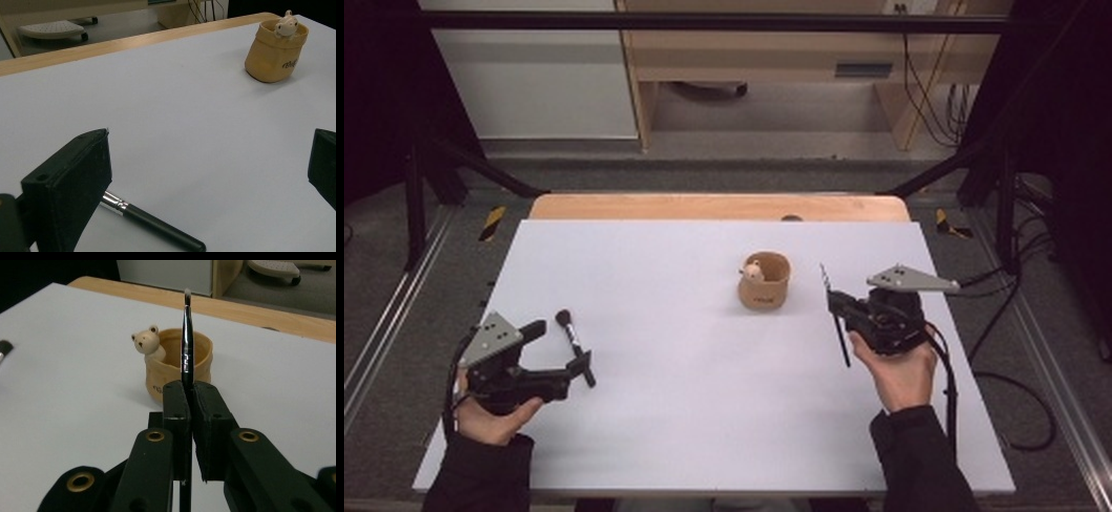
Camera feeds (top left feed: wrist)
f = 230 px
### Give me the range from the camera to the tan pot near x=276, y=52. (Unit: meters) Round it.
0.32m from the camera.

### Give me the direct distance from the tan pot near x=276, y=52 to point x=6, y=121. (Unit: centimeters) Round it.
They're about 37cm apart.

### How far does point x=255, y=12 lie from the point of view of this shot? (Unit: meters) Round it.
Around 1.24m.

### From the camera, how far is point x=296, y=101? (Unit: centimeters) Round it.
I'd estimate 33cm.

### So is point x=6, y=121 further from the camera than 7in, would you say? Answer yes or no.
Yes

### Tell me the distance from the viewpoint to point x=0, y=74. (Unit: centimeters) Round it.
Depth: 40cm.

